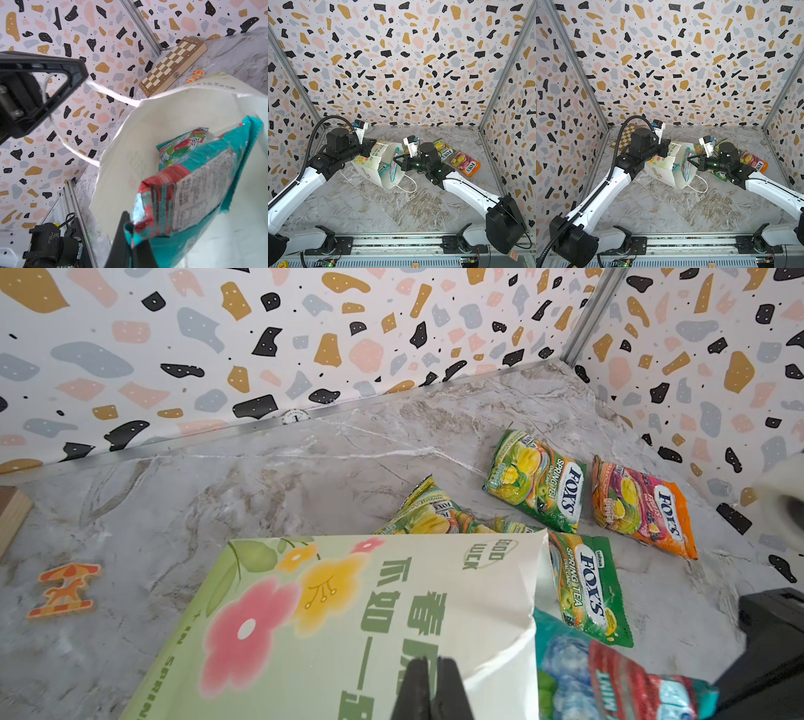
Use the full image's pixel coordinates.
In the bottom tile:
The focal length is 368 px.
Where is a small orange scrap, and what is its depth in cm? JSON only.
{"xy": [65, 588], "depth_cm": 34.2}
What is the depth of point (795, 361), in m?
0.558
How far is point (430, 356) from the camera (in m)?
0.639
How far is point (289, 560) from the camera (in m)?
0.244
